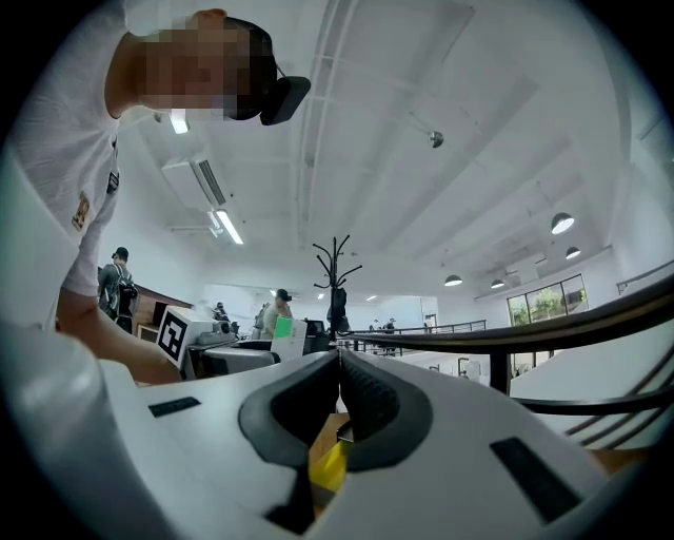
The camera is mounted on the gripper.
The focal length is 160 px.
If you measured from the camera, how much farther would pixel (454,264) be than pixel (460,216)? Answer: 250 cm
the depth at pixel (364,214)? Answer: 452 cm
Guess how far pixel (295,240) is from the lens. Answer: 537 cm
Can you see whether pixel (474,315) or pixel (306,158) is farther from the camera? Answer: pixel (474,315)
